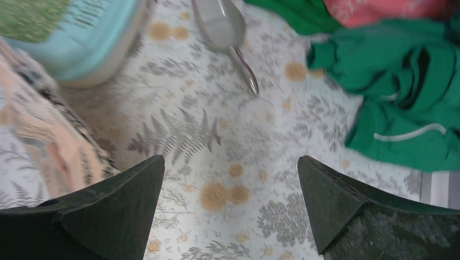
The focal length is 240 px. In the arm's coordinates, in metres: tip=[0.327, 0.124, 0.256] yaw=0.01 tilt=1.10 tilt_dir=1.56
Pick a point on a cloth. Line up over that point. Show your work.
Cloth: pixel (357, 13)
Where the gripper would land: (226, 177)
Error right in the picture ≈ 0.238 m
Error up in the picture ≈ 0.293 m
Picture right, in the arm's axes = (cos(yaw), sin(yaw)) = (cos(0.01), sin(0.01)) = (1.000, 0.010)
Picture up, in the arm's axes = (-sin(yaw), cos(yaw)) = (-0.010, 1.000)
Move = error right × picture right + error up × picture up = 0.238 × (1.000, 0.010) + 0.293 × (-0.010, 1.000) = (0.235, 0.295) m
Goal = tip + move = (0.327, 0.124) + (0.235, 0.295) = (0.562, 0.419) m
Length of the move = √(0.235² + 0.295²) = 0.377 m
Already lined up (within 0.02 m)? 0.377 ≥ 0.02, so no
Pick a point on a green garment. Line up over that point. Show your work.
Green garment: pixel (390, 59)
Where the gripper would land: (226, 177)
Error right in the picture ≈ 0.248 m
Error up in the picture ≈ 0.172 m
Picture right, in the arm's axes = (cos(yaw), sin(yaw)) = (cos(0.01), sin(0.01)) = (1.000, 0.010)
Picture up, in the arm's axes = (-sin(yaw), cos(yaw)) = (-0.010, 1.000)
Move = error right × picture right + error up × picture up = 0.248 × (1.000, 0.010) + 0.172 × (-0.010, 1.000) = (0.246, 0.174) m
Goal = tip + move = (0.327, 0.124) + (0.246, 0.174) = (0.573, 0.298) m
Length of the move = √(0.246² + 0.174²) = 0.301 m
Already lined up (within 0.02 m)? 0.301 ≥ 0.02, so no
